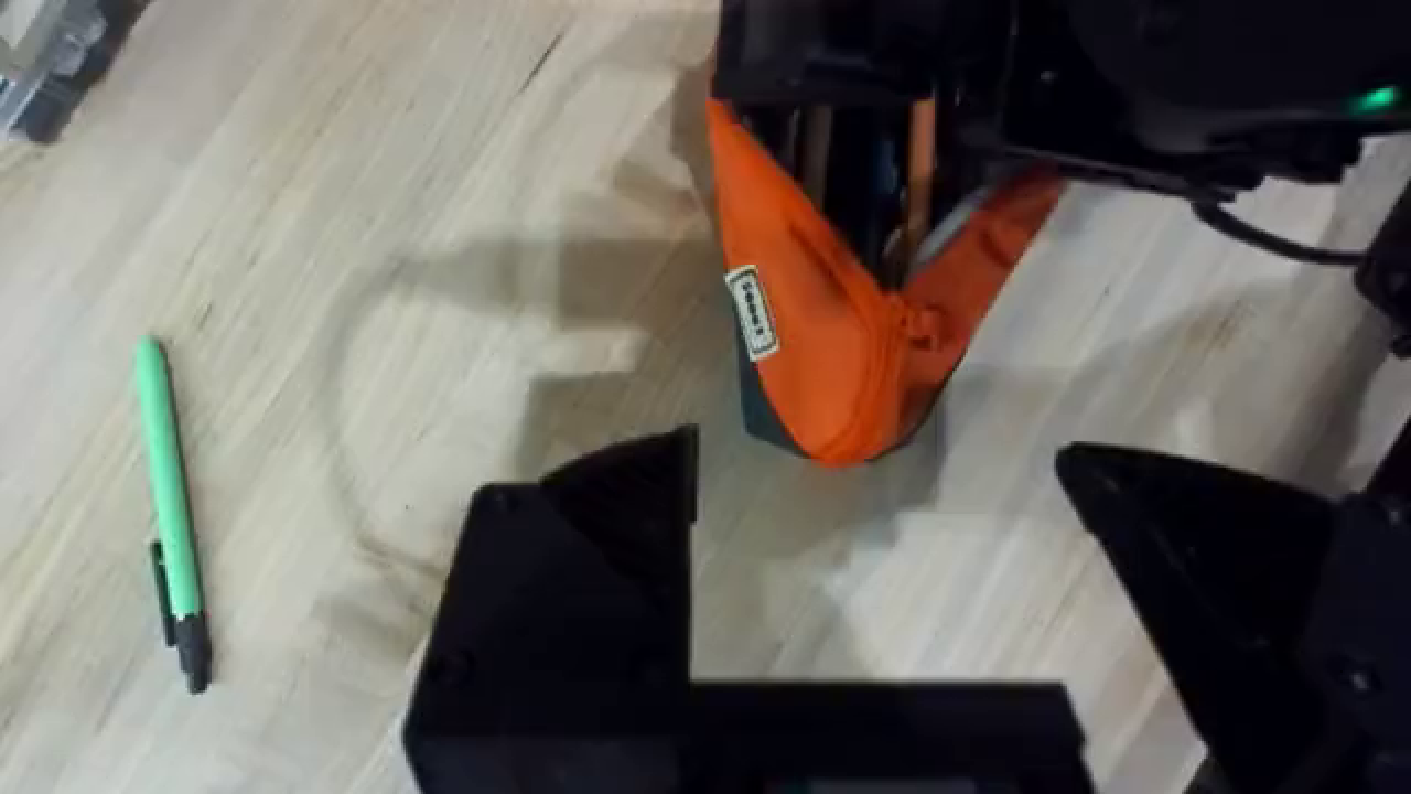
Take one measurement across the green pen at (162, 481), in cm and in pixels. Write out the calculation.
Actual size: about 14.6 cm
Opposite edges: (141, 339), (195, 694)
Apparent size = sqrt((195 - 141)^2 + (694 - 339)^2) = 359 px
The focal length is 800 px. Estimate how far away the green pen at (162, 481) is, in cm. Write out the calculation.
Distance = focal length * actual size / apparent size = 800 * 14.6 / 359 = 32.5 cm
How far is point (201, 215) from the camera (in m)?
0.33
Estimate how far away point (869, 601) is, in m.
0.38
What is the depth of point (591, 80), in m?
0.35
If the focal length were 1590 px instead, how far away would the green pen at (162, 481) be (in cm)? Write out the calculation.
Distance = focal length * actual size / apparent size = 1590 * 14.6 / 359 = 64.7 cm
